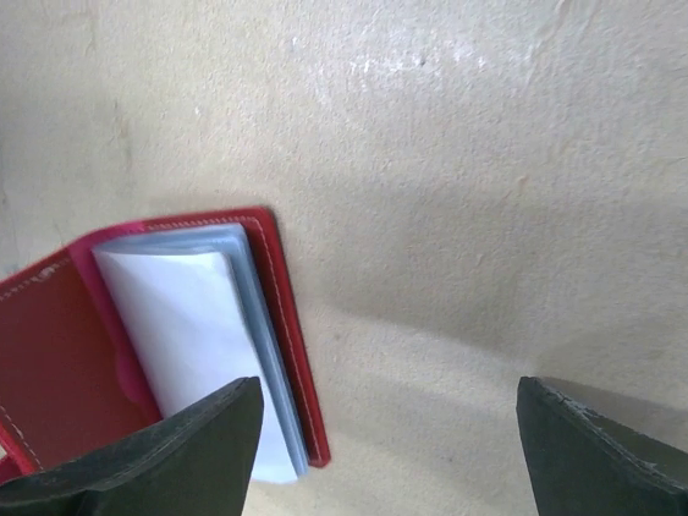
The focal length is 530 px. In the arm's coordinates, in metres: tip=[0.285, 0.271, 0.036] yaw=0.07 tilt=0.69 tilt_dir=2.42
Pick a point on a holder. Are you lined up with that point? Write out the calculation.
Holder: at (25, 355)
Spot straight below the gripper: (427, 360)
Gap right in the picture ≈ -0.106 m
Gap up in the picture ≈ 0.003 m
Picture right, in the arm's axes = (cos(yaw), sin(yaw)) = (cos(0.07), sin(0.07)) = (0.998, 0.070)
Picture up, in the arm's axes = (-sin(yaw), cos(yaw)) = (-0.070, 0.998)
Move = gap right × picture right + gap up × picture up = -0.106 × (0.998, 0.070) + 0.003 × (-0.070, 0.998) = (-0.106, -0.004) m
Target = tip + move = (0.285, 0.271) + (-0.106, -0.004) = (0.179, 0.267) m
Length of the move = √((-0.106)² + (-0.004)²) = 0.106 m
Lined up (within 0.02 m)? 0.106 ≥ 0.02, so no
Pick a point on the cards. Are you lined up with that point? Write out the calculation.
Cards: at (190, 318)
Spot straight below the gripper: (427, 360)
Gap right in the picture ≈ -0.077 m
Gap up in the picture ≈ 0.008 m
Picture right, in the arm's axes = (cos(yaw), sin(yaw)) = (cos(0.07), sin(0.07)) = (0.998, 0.070)
Picture up, in the arm's axes = (-sin(yaw), cos(yaw)) = (-0.070, 0.998)
Move = gap right × picture right + gap up × picture up = -0.077 × (0.998, 0.070) + 0.008 × (-0.070, 0.998) = (-0.077, 0.003) m
Target = tip + move = (0.285, 0.271) + (-0.077, 0.003) = (0.208, 0.274) m
Length of the move = √((-0.077)² + 0.003²) = 0.077 m
Lined up (within 0.02 m)? 0.077 ≥ 0.02, so no
